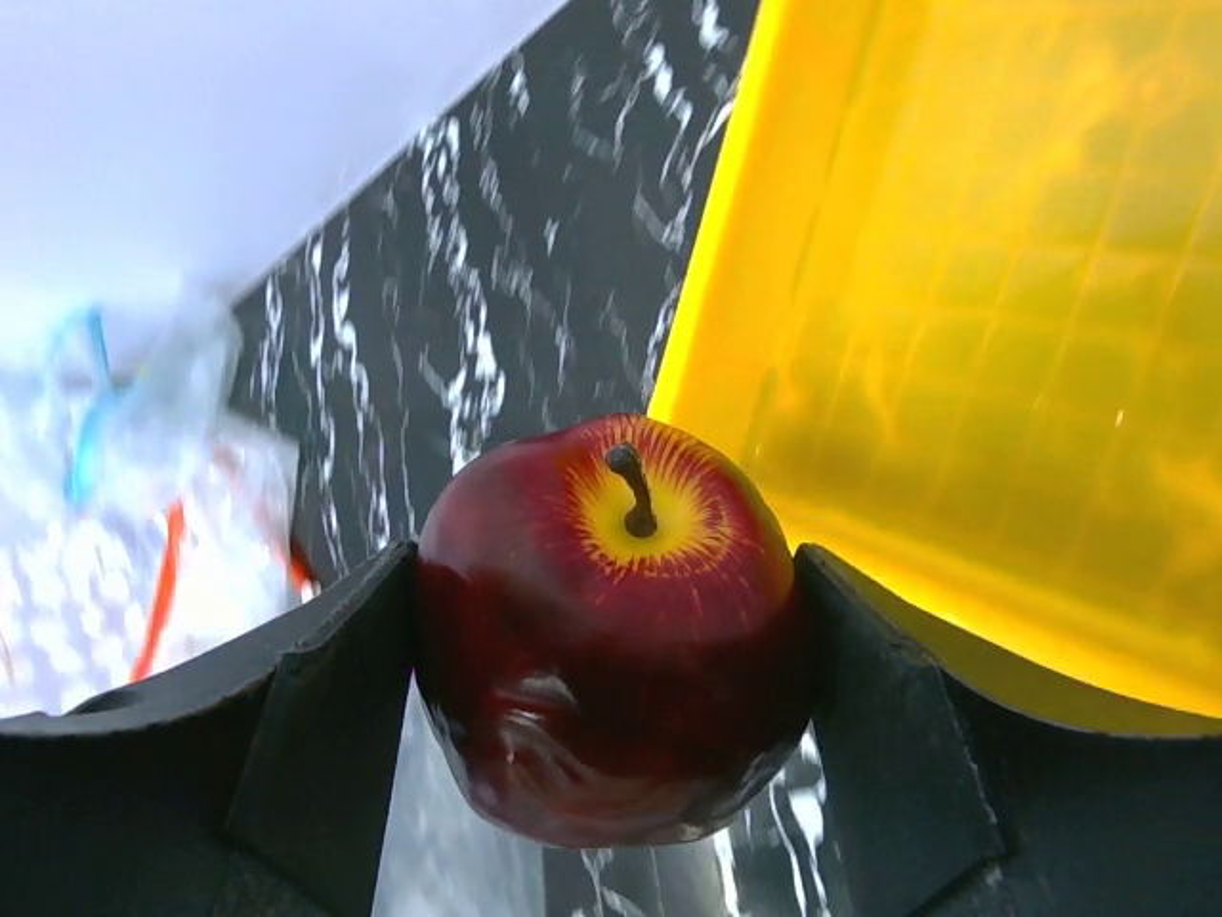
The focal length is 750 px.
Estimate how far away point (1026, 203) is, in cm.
27.1
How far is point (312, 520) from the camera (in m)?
0.583
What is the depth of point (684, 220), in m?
0.372
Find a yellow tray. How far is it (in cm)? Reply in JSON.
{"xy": [993, 346], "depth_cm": 27.6}
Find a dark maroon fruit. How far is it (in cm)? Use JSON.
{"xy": [608, 631], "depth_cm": 10.7}
